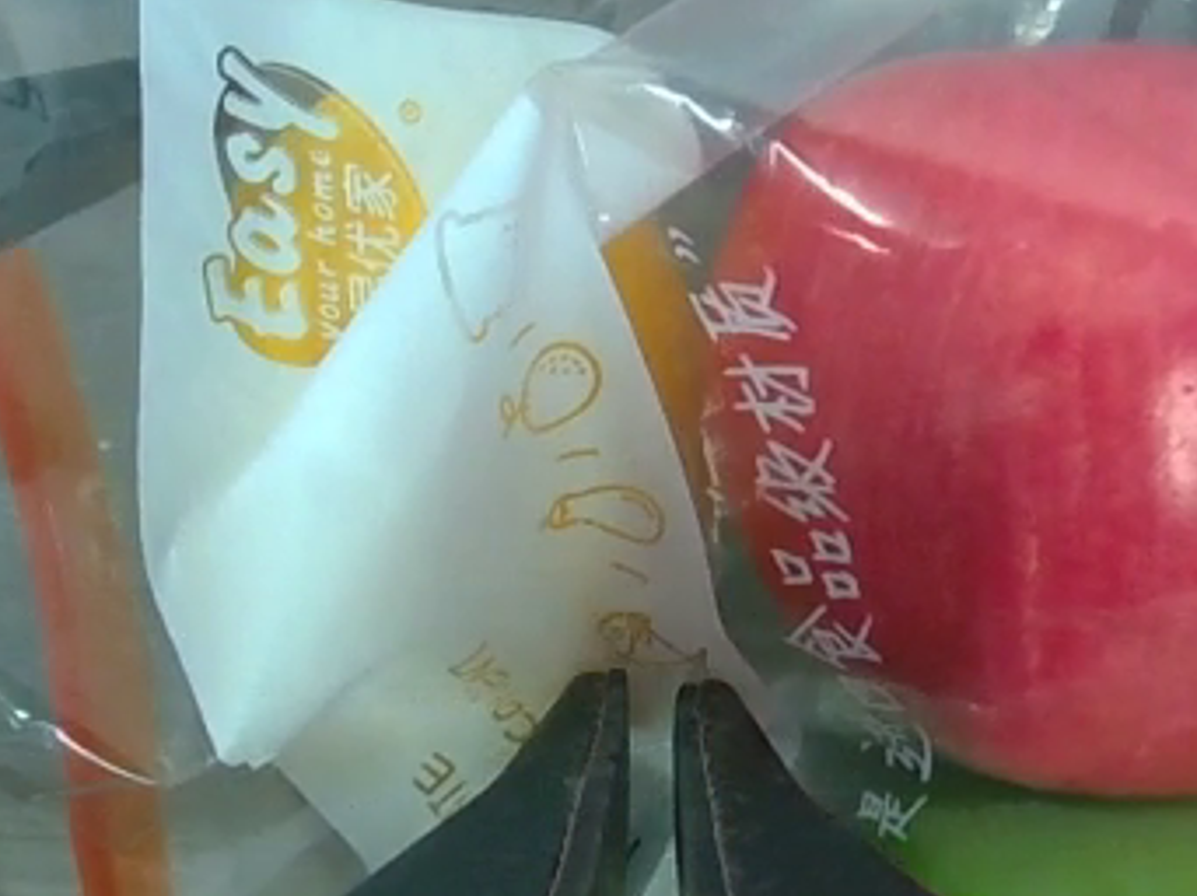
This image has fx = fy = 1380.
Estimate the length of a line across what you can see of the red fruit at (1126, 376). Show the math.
Actual size ≈ 6.9 cm
Edges: (1105, 46), (1154, 794)
Size in the image = √((1154 - 1105)² + (794 - 46)²) = 750 px
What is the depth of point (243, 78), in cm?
12.2
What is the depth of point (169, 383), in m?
0.131
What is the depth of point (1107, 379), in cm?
11.1
